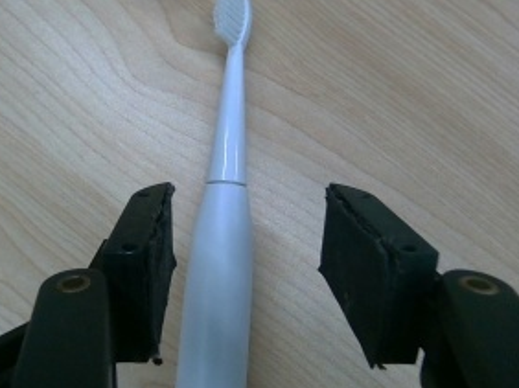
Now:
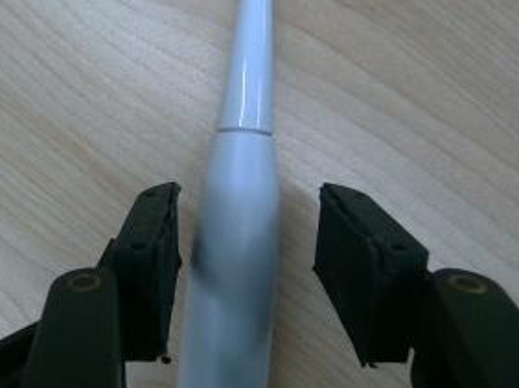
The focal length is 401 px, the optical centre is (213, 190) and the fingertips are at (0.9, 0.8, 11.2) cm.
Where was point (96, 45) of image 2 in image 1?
[115, 120]
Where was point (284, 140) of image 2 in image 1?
[256, 190]
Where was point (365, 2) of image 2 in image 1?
[311, 91]
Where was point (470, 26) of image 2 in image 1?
[385, 108]
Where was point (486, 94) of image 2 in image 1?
[401, 156]
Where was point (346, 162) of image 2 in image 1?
[302, 206]
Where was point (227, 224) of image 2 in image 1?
[214, 254]
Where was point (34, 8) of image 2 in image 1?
[69, 93]
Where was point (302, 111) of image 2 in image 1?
[269, 168]
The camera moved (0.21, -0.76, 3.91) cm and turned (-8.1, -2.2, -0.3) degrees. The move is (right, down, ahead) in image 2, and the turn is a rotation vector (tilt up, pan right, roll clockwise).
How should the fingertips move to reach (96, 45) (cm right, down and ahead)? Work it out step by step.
In image 1: (115, 120)
Lens distortion: small
Without the rotation = (115, 120) rotated by (8.1, 2.2, 0.3) degrees = (129, 60)
Disparity in x = 129 - 96 = 33 px
Pixels from centre = 129 - 213 = -84 px
Depth = (focal length * move right - pixels from centre * move ahead) / disparity = (401 * 0.21 - (-84) * 3.91) / 33 = (84.21 - (-328.44)) / 33 = 412.65 / 33 = 12.5 cm
Right of the camera = (x - centre x) * depth / focal length = (96 - 213) * 12.5 / 401 = -3.6 cm
Down from the camera = (y - centre y) * depth / focal length = (45 - 190) * 12.5 / 401 = -4.5 cm
From the fingertips = (right, down, depth) - fingertips = (-3.6, -4.5, 12.5) - (0.9, 0.8, 11.2) = (-4.5, -5.3, 1.3) cm
Between the fingers? no
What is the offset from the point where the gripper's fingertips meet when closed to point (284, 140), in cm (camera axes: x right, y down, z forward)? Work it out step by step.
In image 1: (256, 190)
Lens distortion: small
Without the rotation = (256, 190) rotated by (8.1, 2.2, 0.3) degrees = (272, 133)
Disparity in x = 272 - 284 = -12 px
Pixels from centre = 272 - 213 = 59 px
Depth = (focal length * move right - pixels from centre * move ahead) / disparity = (401 * 0.21 - 59 * 3.91) / (-12) = (84.21 - 230.69) / (-12) = -146.48 / (-12) = 12.2 cm
Right of the camera = (x - centre x) * depth / focal length = (284 - 213) * 12.2 / 401 = 2.2 cm
Down from the camera = (y - centre y) * depth / focal length = (140 - 190) * 12.2 / 401 = -1.5 cm
From the fingertips = (right, down, depth) - fingertips = (2.2, -1.5, 12.2) - (0.9, 0.8, 11.2) = (1.3, -2.3, 1.0) cm
Between the fingers? no
